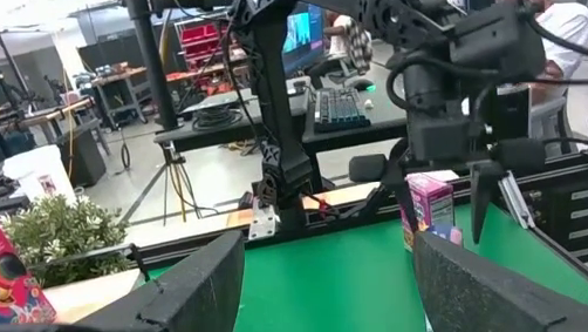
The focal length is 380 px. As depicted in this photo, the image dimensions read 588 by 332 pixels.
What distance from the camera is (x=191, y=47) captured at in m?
5.141

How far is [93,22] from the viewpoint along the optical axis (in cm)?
462.7

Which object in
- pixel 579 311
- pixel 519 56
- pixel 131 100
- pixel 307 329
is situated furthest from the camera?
pixel 131 100

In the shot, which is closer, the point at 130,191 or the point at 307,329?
the point at 307,329

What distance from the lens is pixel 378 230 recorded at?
2.169 feet

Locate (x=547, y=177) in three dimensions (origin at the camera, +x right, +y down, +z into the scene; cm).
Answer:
(45.2, 2.1, 67.0)

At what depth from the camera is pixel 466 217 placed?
639mm

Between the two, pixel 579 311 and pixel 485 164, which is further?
pixel 485 164

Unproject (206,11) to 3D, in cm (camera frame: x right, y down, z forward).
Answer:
(-26.7, -47.2, 117.6)

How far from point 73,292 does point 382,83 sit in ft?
4.272

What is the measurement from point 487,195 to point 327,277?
281 mm

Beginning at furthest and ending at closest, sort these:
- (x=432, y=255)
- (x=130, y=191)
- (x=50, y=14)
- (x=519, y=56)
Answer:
(x=50, y=14), (x=130, y=191), (x=519, y=56), (x=432, y=255)

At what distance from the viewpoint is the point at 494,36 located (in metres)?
0.340

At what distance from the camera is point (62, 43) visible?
14.832 feet

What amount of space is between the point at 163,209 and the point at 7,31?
293.0cm

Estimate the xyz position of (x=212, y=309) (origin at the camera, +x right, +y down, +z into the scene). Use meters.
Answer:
(-0.017, 0.029, 0.076)

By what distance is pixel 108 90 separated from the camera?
16.271ft

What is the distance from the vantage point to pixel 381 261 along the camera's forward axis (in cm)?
58.0

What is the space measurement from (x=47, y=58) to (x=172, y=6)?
4248 millimetres

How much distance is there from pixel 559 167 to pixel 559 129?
785mm

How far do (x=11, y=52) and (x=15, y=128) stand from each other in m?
1.104

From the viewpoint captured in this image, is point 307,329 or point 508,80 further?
point 307,329

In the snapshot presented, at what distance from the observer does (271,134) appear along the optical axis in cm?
63.0
